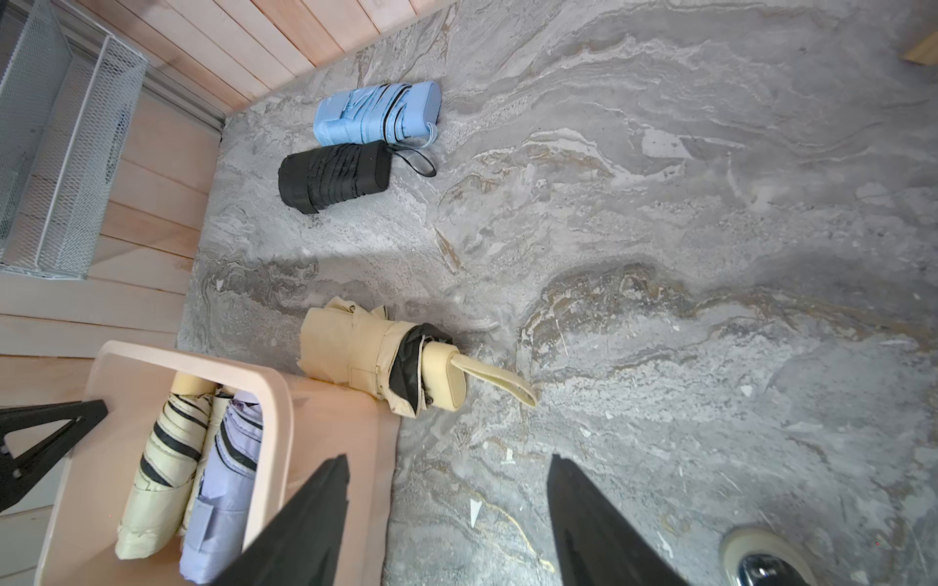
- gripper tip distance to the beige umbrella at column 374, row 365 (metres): 0.184
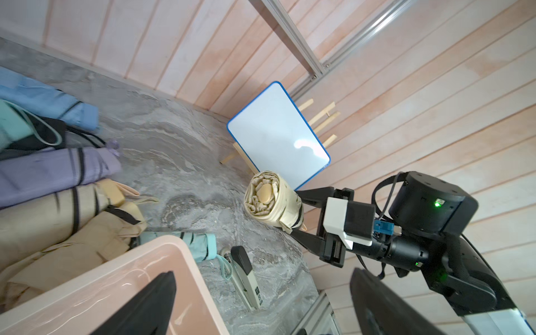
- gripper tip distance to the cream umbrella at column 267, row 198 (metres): 0.125
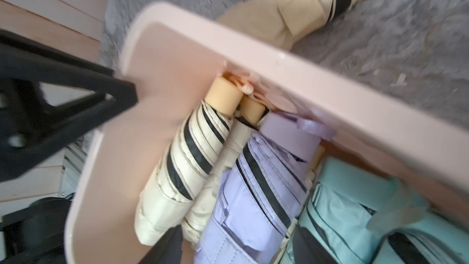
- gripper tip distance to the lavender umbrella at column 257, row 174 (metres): 0.049
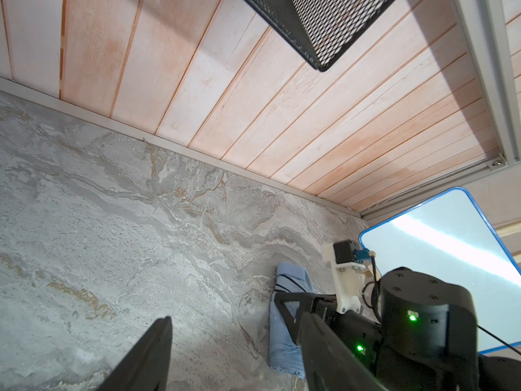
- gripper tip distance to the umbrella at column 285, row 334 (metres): 0.266
